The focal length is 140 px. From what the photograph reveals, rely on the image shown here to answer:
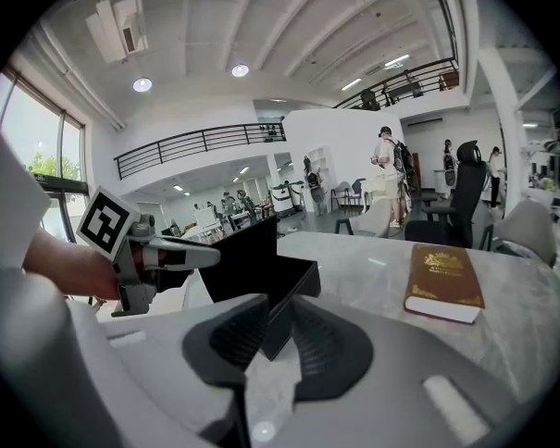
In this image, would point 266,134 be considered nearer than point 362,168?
No

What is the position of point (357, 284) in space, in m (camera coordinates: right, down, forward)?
(0.206, 0.161, 0.324)

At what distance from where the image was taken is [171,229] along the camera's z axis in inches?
225.73

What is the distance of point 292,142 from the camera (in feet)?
16.03

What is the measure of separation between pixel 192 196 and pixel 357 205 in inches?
281.04

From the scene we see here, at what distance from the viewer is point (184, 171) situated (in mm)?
3802

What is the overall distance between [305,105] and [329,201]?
5898 millimetres

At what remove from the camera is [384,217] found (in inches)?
30.21

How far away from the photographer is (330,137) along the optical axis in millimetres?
3548

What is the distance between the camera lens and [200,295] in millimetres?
446

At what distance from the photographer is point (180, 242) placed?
8.19 inches

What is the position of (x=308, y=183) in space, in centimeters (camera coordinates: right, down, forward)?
(90.9, -128.0, 428.6)

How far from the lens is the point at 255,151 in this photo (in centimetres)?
476.1

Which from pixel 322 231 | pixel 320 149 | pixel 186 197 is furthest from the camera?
pixel 186 197

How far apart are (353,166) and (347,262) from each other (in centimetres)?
379.1

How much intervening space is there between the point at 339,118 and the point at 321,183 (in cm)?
200.0

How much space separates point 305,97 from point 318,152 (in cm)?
437.2

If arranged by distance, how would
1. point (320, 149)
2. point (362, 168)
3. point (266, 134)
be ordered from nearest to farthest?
point (362, 168)
point (320, 149)
point (266, 134)

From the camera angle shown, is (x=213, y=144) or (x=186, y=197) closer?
(x=213, y=144)

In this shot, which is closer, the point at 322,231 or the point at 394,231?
the point at 394,231

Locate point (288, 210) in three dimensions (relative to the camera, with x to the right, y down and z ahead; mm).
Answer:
(293, -473, 4872)

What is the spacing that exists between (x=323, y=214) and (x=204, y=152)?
432.5 cm

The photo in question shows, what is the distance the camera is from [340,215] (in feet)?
11.41
